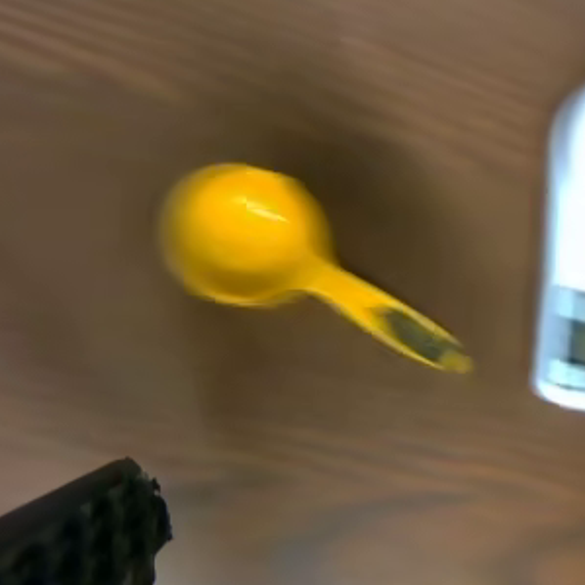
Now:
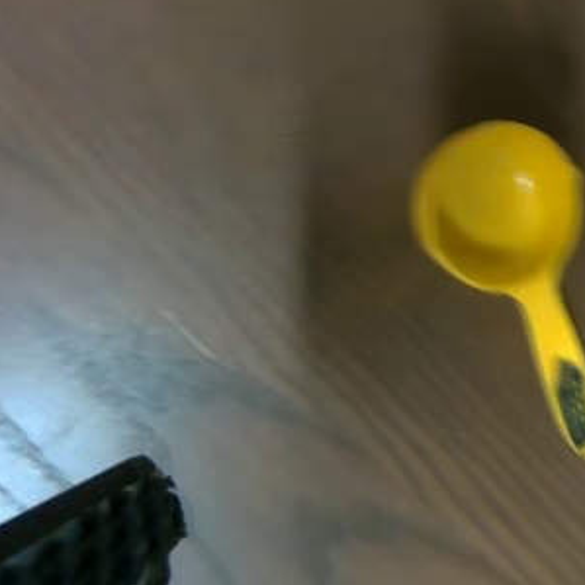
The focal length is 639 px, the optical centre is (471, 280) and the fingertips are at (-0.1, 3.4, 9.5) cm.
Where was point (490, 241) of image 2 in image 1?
[259, 264]
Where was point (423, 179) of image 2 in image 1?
[175, 252]
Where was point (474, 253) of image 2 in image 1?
[255, 279]
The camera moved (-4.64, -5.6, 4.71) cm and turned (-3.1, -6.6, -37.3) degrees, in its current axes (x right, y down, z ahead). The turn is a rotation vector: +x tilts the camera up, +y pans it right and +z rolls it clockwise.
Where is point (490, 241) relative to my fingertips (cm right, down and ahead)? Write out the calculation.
Match in image 1: (259, 264)
Lens distortion: small
Without the rotation = (259, 264) rotated by (3.1, 6.6, 37.3) degrees = (394, 132)
Parallax in y = 132 − 241 = -109 px
Pixels from centre = 132 − 280 = -148 px
Depth = (focal length × move down − pixels from centre × move ahead) / parallax = (639 × (-5.6) − (-148) × 4.71) / (-109) = (-3578.4 − (-697.08)) / (-109) = -2881.32 / (-109) = 26.4 cm
Right of the camera = (x − centre x) × depth / focal length = (490 − 471) × 26.4 / 639 = 0.8 cm
Down from the camera = (y − centre y) × depth / focal length = (241 − 280) × 26.4 / 639 = -1.6 cm
Offset = (right, down, depth) − fingertips = (0.8, -1.6, 26.4) − (-0.1, 3.4, 9.5) = (0.9, -5.0, 16.9) cm
Between the fingers? no
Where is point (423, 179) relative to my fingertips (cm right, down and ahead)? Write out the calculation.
Match in image 1: (175, 252)
Lens distortion: small
Without the rotation = (175, 252) rotated by (3.1, 6.6, 37.3) degrees = (337, 75)
Parallax in y = 75 − 179 = -104 px
Pixels from centre = 75 − 280 = -205 px
Depth = (focal length × move down − pixels from centre × move ahead) / parallax = (639 × (-5.6) − (-205) × 4.71) / (-104) = (-3578.4 − (-965.55)) / (-104) = -2612.85 / (-104) = 25.1 cm
Right of the camera = (x − centre x) × depth / focal length = (423 − 471) × 25.1 / 639 = -1.9 cm
Down from the camera = (y − centre y) × depth / focal length = (179 − 280) × 25.1 / 639 = -4.0 cm
Offset = (right, down, depth) − fingertips = (-1.9, -4.0, 25.1) − (-0.1, 3.4, 9.5) = (-1.8, -7.4, 15.6) cm
Between the fingers? no
